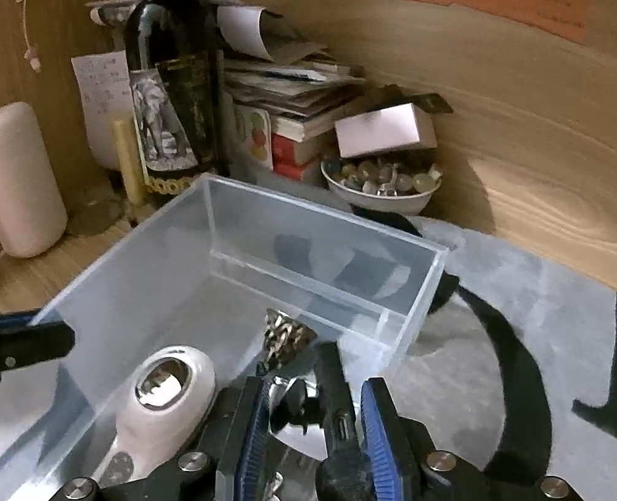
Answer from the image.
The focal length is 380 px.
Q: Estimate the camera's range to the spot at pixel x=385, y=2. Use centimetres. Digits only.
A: 30.1
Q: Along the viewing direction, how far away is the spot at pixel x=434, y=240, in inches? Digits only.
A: 12.1
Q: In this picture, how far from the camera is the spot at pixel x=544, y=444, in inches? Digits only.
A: 6.8
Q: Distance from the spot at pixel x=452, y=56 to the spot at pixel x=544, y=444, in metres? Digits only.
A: 0.316
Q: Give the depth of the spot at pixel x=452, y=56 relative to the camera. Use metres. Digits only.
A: 0.297
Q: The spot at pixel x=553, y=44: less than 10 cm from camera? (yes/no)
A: No
